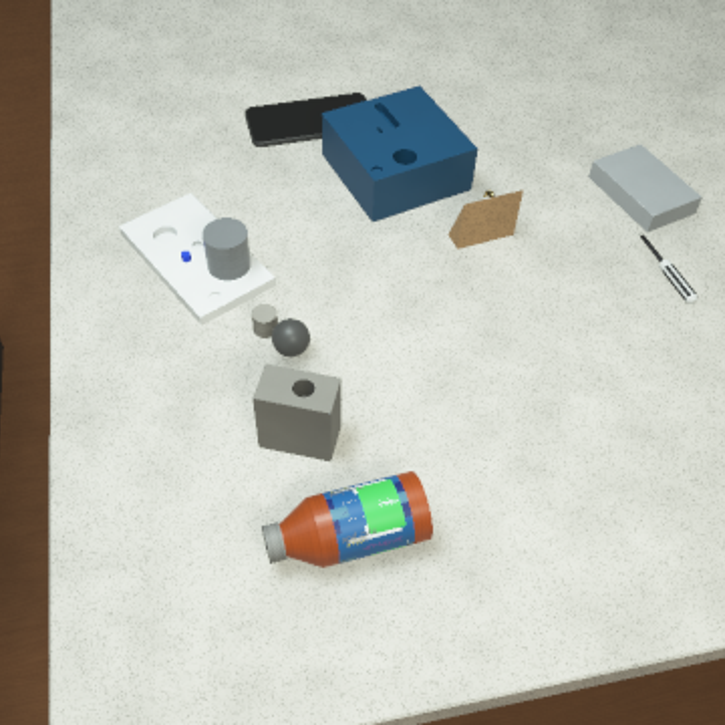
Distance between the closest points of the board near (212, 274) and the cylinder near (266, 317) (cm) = 3.0
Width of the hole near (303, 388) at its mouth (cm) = 1.9
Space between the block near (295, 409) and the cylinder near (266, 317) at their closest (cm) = 9.0
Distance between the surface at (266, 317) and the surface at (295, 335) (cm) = 4.3
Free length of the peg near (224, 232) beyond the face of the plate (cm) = 4.5
